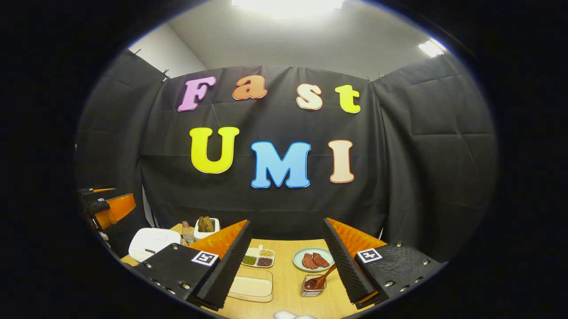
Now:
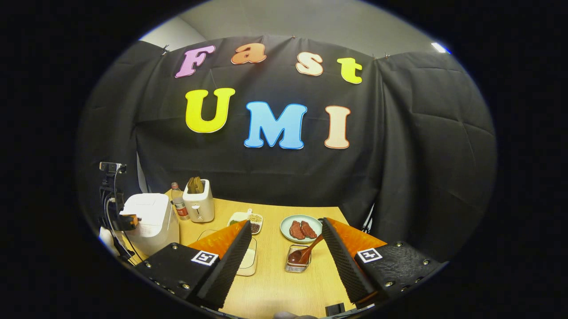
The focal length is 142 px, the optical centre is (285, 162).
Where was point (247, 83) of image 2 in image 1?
[250, 121]
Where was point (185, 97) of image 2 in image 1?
[189, 135]
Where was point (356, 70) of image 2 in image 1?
[354, 97]
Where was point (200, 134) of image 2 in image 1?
[207, 174]
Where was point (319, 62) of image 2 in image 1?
[318, 93]
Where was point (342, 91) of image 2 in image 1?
[343, 123]
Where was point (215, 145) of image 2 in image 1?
[223, 185]
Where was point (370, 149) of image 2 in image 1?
[374, 177]
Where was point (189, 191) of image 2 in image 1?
[199, 229]
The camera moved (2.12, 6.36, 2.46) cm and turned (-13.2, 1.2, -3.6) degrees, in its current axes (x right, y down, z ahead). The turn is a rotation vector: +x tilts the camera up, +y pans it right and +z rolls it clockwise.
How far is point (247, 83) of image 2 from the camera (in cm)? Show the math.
In image 1: (250, 121)
Lens distortion: too large to triangulate
Depth by eye ≈ 71.2 cm
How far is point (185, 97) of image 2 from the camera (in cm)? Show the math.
In image 1: (189, 135)
Lens distortion: too large to triangulate
Depth by eye ≈ 66.2 cm
